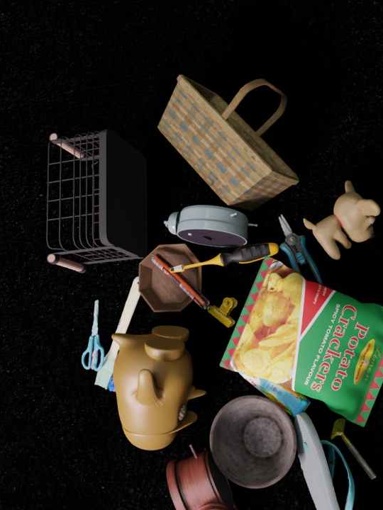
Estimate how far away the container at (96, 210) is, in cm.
118.7
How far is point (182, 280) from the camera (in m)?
1.150
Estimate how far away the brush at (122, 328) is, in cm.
121.7
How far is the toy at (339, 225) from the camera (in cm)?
107.8
